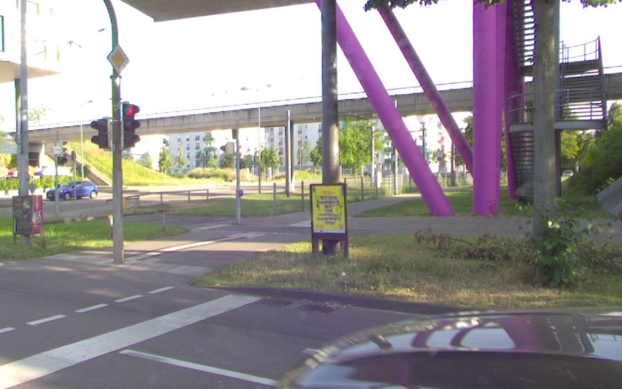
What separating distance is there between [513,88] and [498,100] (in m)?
7.57

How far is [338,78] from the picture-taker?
10.2 m

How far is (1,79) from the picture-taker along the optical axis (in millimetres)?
46703

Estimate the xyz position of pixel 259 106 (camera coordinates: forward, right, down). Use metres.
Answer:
(43.94, -4.29, -7.01)

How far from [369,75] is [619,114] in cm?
6062

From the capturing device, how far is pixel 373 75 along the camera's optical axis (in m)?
20.1

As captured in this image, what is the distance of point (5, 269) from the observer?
8948 millimetres

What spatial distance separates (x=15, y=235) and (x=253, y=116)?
3413cm

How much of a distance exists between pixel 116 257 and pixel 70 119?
62538mm

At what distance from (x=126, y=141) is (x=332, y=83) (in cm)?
402

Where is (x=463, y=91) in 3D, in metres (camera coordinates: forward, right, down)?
(39.52, 10.50, -7.00)

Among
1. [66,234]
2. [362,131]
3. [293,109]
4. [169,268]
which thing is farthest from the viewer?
[362,131]

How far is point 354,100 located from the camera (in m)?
42.6

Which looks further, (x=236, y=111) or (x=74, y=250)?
(x=236, y=111)

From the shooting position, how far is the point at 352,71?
20.4 metres

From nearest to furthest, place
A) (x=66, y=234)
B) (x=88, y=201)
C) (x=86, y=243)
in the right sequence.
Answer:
1. (x=86, y=243)
2. (x=66, y=234)
3. (x=88, y=201)

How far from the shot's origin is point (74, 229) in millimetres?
14823

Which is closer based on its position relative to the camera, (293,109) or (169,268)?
(169,268)

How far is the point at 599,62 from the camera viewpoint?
25669mm

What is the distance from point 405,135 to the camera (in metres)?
19.7

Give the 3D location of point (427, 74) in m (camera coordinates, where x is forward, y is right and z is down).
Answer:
(32.10, 6.59, -6.66)

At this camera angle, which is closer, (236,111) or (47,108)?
(236,111)

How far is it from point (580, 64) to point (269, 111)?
24968mm
